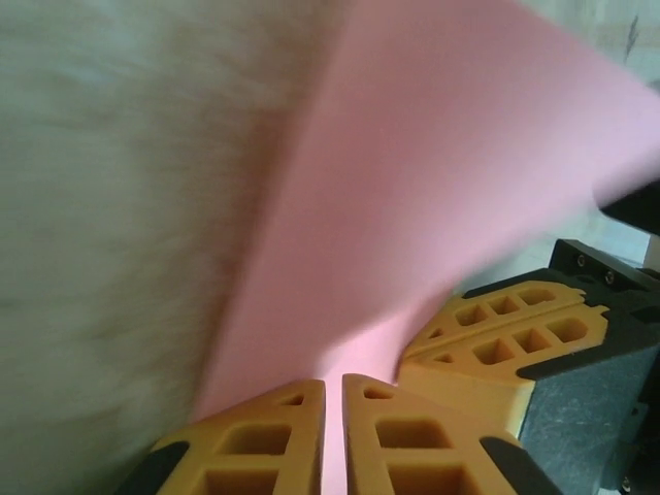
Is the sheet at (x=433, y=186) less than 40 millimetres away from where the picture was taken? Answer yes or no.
no
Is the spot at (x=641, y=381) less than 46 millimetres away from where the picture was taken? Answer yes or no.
no
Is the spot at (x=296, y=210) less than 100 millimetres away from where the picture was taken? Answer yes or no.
yes
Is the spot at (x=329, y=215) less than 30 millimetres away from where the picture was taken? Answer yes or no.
no
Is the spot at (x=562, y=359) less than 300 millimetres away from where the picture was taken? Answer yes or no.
yes
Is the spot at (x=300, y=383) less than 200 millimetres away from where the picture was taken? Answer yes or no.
yes
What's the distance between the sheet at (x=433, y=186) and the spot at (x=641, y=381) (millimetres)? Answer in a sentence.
The segment joining the sheet at (x=433, y=186) and the spot at (x=641, y=381) has a length of 86 millimetres.
